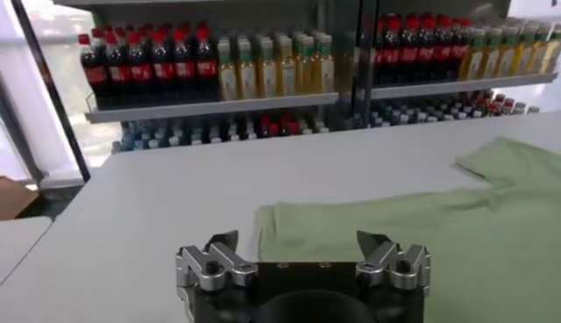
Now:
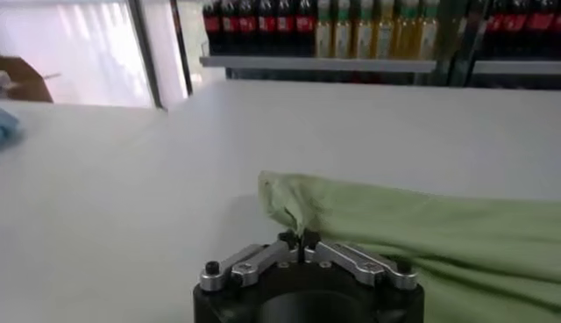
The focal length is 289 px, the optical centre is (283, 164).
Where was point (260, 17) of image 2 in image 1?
[156, 63]
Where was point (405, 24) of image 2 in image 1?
[305, 61]
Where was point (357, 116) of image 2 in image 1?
[298, 178]
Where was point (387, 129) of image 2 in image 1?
[334, 189]
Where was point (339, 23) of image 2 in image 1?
[243, 64]
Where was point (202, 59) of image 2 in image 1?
[88, 115]
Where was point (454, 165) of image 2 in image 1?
[413, 223]
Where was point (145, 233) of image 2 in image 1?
out of view
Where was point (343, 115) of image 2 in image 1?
[283, 179]
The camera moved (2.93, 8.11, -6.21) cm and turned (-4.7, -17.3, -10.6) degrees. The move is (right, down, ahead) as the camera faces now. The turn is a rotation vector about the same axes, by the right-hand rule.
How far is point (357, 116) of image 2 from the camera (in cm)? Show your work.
Same point in image 1: (298, 178)
Lens distortion: small
With the camera's turn undone = (298, 178) rotated by (4.7, 17.3, 10.6) degrees = (388, 165)
Shift in y = 165 - 116 = 49 px
Pixels from centre = 165 - 164 = 1 px
Depth = (focal length · move down - pixels from centre · move ahead) / shift = (289 · 8.11 - 1 · (-6.21)) / 49 = (2343.79 - (-6.21)) / 49 = 2350 / 49 = 48.0 cm
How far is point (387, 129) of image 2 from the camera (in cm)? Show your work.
Same point in image 1: (334, 189)
Lens distortion: small
With the camera's turn undone = (334, 189) rotated by (4.7, 17.3, 10.6) degrees = (427, 185)
Shift in y = 185 - 129 = 56 px
Pixels from centre = 185 - 164 = 21 px
Depth = (focal length · move down - pixels from centre · move ahead) / shift = (289 · 8.11 - 21 · (-6.21)) / 56 = (2343.79 - (-130.41)) / 56 = 2474.2 / 56 = 44.2 cm
